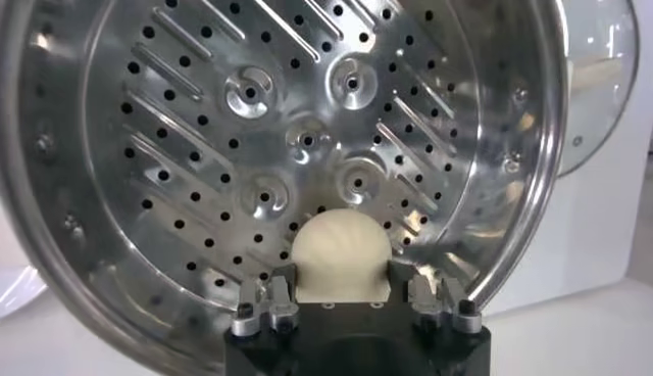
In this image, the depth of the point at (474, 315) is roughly 150 millimeters.
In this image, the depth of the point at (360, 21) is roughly 231 millimeters.
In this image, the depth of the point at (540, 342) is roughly 475 millimeters.
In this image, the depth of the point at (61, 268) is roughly 158 millimeters.
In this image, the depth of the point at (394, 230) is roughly 272 millimeters.
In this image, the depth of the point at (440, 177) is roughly 270 millimeters.
